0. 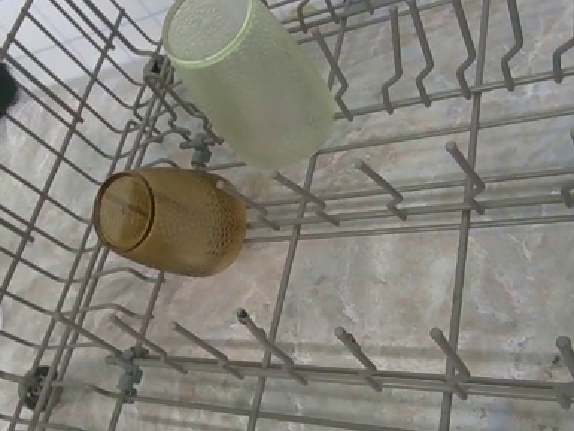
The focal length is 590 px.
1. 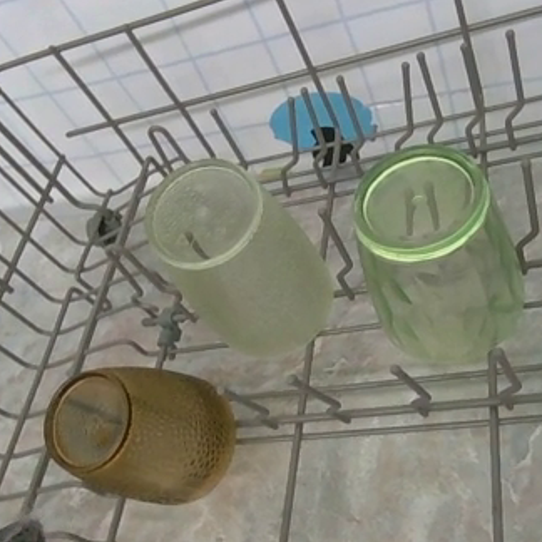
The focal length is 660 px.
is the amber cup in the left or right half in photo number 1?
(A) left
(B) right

A

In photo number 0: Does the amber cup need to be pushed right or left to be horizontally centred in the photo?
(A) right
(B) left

A

